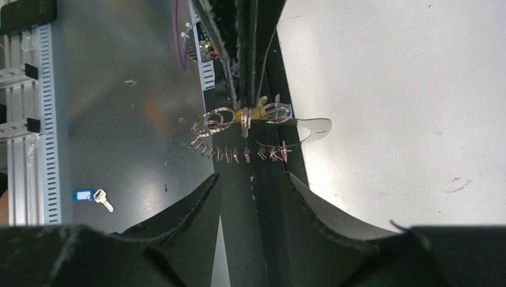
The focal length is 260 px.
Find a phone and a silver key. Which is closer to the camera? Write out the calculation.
Phone: at (25, 14), depth: about 59.3 cm
Silver key: at (99, 197), depth: about 51.3 cm
Depths: 51.3 < 59.3
Closer: silver key
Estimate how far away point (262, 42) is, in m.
0.12
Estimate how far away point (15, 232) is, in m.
0.03
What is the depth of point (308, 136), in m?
0.46
